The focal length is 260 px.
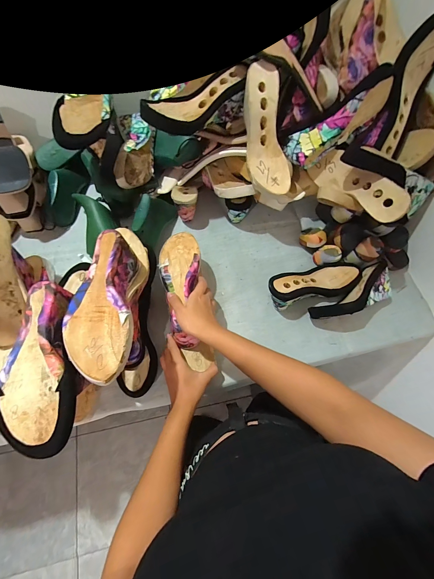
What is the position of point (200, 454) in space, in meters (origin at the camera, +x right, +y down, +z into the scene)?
(-0.024, 0.243, 0.384)

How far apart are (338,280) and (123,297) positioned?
47.3 cm

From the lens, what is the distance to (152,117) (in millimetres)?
467

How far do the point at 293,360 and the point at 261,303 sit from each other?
0.250 m

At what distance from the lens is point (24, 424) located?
0.290 m

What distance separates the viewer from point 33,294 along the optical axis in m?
0.353

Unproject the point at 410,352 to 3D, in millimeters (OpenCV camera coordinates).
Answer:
(468, 153, 630)

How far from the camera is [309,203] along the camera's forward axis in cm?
70.7

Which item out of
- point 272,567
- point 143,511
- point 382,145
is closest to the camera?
point 272,567

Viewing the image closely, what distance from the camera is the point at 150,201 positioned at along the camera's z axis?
58.9cm

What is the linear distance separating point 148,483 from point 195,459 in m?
0.069

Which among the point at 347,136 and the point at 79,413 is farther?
the point at 347,136

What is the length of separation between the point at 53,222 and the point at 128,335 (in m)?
0.478

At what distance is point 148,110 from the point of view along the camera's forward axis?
460 mm

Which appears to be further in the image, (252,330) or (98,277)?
(252,330)

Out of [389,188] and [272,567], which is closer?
[272,567]

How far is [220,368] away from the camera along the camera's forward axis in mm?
534

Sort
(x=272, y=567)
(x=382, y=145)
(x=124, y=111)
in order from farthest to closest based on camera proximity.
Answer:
(x=124, y=111) → (x=382, y=145) → (x=272, y=567)

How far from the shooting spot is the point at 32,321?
33.8 cm

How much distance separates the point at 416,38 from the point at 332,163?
230 mm

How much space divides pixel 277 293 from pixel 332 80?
447 millimetres

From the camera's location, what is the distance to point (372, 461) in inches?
8.54

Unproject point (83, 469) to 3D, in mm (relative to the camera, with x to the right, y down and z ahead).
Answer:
(-561, 757, 1096)
